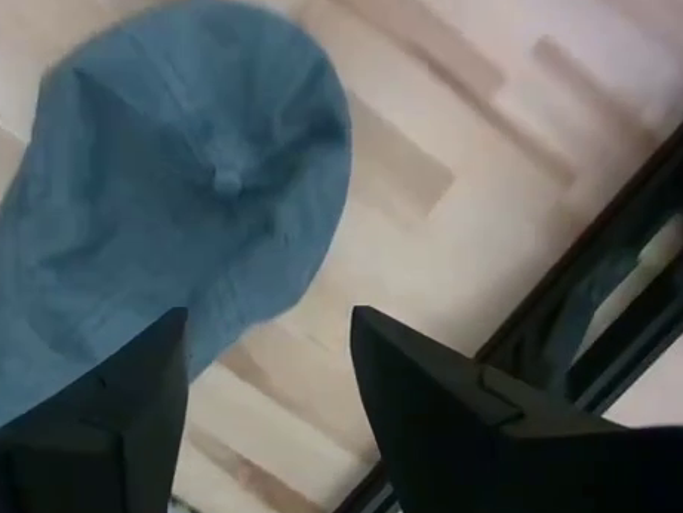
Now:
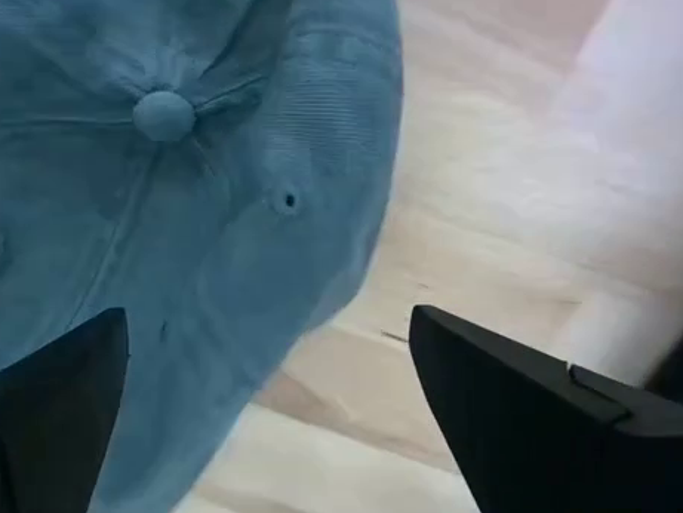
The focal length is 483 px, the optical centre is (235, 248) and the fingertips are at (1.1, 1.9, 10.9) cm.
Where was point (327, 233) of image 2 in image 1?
[296, 261]
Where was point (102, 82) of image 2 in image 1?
[206, 160]
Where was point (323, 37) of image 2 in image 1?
[319, 169]
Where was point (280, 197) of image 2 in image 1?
[282, 237]
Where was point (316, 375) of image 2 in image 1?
[259, 352]
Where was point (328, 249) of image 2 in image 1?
[295, 268]
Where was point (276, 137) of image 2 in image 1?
[286, 210]
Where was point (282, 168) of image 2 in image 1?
[286, 222]
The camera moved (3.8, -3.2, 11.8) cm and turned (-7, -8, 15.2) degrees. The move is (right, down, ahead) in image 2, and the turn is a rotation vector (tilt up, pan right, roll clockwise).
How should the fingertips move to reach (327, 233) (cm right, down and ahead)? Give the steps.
Match in image 1: (296, 261)
Lens distortion: small
With the camera's turn undone = (296, 261) rotated by (7, 8, -15.2) degrees = (359, 176)
Shift in y = 176 - 233 = -57 px
Pixels from centre = 176 - 248 = -72 px
Depth = (focal length * move down - pixels from centre * move ahead) / shift = (483 * (-3.2) - (-72) * 11.8) / (-57) = (-1545.6 - (-849.6)) / (-57) = -696 / (-57) = 12.2 cm
Right of the camera = (x - centre x) * depth / focal length = (327 - 235) * 12.2 / 483 = 2.3 cm
Down from the camera = (y - centre y) * depth / focal length = (233 - 248) * 12.2 / 483 = -0.4 cm
From the fingertips = (right, down, depth) - fingertips = (2.3, -0.4, 12.2) - (1.1, 1.9, 10.9) = (1.2, -2.3, 1.3) cm
Between the fingers? no
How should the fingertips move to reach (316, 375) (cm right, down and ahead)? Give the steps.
Match in image 1: (259, 352)
Lens distortion: small
With the camera's turn undone = (259, 352) rotated by (7, 8, -15.2) degrees = (345, 275)
Shift in y = 275 - 375 = -100 px
Pixels from centre = 275 - 248 = 27 px
Depth = (focal length * move down - pixels from centre * move ahead) / shift = (483 * (-3.2) - 27 * 11.8) / (-100) = (-1545.6 - 318.6) / (-100) = -1864.2 / (-100) = 18.6 cm
Right of the camera = (x - centre x) * depth / focal length = (316 - 235) * 18.6 / 483 = 3.1 cm
Down from the camera = (y - centre y) * depth / focal length = (375 - 248) * 18.6 / 483 = 4.9 cm
From the fingertips = (right, down, depth) - fingertips = (3.1, 4.9, 18.6) - (1.1, 1.9, 10.9) = (2.0, 3.0, 7.7) cm
Between the fingers? no
